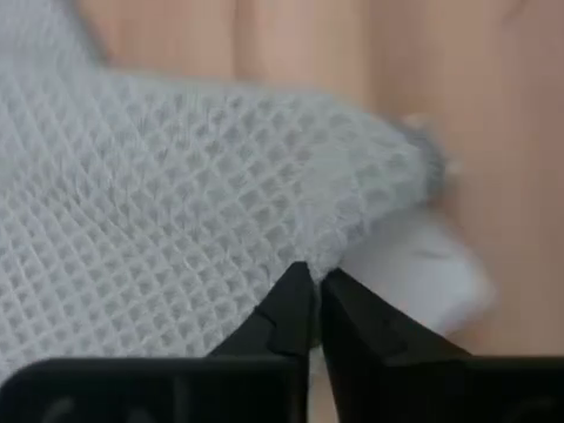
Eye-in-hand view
Q1. Camera distance of the surface at x=248, y=140?
A1. Estimated at 5.1 in.

Q2. Let me know the depth of the surface at x=481, y=286.
A2. About 4.6 in.

Q3. i need the depth for the surface at x=174, y=170
A3. Around 5.3 in.

